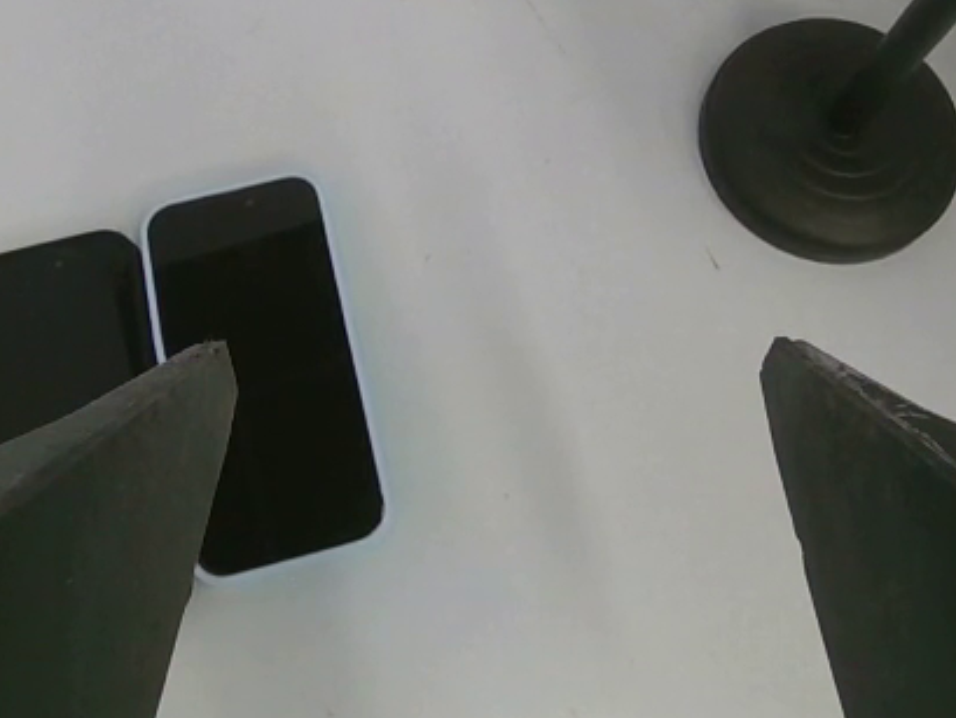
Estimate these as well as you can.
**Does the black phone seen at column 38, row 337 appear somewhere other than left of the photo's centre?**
no

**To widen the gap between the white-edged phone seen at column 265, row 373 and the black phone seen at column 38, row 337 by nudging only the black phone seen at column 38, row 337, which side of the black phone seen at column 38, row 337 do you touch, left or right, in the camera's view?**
right

